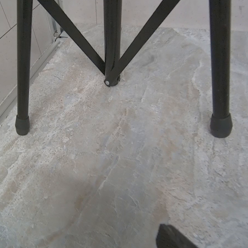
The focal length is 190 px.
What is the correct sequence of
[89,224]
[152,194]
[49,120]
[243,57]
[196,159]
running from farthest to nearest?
[243,57]
[49,120]
[196,159]
[152,194]
[89,224]

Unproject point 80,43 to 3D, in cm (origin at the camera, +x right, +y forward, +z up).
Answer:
(-5.1, 20.9, 8.7)

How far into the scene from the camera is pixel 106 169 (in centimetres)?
19.9

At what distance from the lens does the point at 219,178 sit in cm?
20.3

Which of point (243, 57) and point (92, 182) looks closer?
point (92, 182)

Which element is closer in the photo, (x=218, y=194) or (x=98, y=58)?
(x=218, y=194)

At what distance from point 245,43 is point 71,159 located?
30.8 centimetres

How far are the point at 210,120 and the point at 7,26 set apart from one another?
346 millimetres

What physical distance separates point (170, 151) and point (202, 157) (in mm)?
29

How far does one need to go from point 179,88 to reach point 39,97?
0.647 ft

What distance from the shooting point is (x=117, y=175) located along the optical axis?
0.20 meters

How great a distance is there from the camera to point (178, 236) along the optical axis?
9.0cm

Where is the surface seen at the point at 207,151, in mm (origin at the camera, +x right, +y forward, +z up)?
(82, 220, -26)

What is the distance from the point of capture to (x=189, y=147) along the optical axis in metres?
0.22

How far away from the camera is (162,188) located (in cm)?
19.1

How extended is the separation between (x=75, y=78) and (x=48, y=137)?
111 mm

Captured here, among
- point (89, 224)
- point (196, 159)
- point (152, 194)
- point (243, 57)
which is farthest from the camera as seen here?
point (243, 57)

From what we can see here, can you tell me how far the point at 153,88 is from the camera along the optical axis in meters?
0.27

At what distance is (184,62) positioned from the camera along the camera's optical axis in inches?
12.16

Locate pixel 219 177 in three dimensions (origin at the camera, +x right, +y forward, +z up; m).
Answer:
(0.086, 0.204, -0.047)

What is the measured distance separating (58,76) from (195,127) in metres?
0.21

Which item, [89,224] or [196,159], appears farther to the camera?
[196,159]

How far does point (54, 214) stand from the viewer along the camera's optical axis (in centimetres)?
16.6
